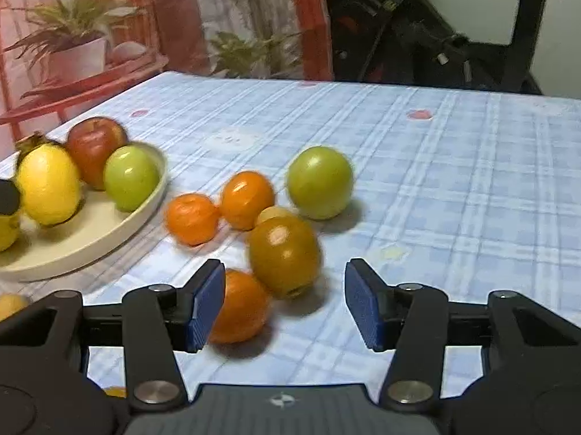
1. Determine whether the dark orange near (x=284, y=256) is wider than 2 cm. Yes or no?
yes
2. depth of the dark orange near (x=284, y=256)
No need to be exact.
8 in
